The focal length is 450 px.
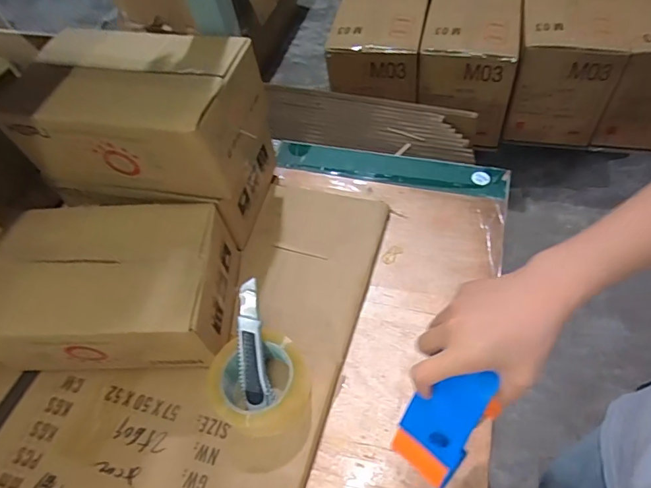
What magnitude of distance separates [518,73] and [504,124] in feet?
0.614

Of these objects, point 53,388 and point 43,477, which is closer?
point 43,477

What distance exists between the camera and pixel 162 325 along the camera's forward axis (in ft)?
1.638

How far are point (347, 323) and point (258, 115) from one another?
1.054ft

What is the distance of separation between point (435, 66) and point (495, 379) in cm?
117.4

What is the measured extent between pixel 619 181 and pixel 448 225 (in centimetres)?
128.9

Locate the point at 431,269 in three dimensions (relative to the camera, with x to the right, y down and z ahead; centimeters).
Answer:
(15.1, 3.6, 63.8)

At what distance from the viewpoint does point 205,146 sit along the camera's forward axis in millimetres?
512

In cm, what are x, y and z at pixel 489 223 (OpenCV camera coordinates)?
(24.9, -3.0, 67.0)

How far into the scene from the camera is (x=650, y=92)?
1.258 meters

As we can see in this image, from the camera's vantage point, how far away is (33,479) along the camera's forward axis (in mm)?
533

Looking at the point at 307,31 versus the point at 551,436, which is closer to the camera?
the point at 551,436

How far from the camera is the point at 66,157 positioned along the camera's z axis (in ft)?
1.955

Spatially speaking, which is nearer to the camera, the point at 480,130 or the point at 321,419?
the point at 321,419

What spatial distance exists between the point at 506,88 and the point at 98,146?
1.163 metres

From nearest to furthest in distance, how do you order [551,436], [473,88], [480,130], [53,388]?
[53,388]
[551,436]
[473,88]
[480,130]

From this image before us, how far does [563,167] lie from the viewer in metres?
1.583

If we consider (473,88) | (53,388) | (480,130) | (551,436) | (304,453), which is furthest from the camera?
(480,130)

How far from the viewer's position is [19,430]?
22.39 inches

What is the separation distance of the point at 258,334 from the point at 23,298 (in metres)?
0.261

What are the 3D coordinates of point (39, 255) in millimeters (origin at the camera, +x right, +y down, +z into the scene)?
(-332, 14, 560)

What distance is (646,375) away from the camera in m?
1.236

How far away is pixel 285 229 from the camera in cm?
69.1
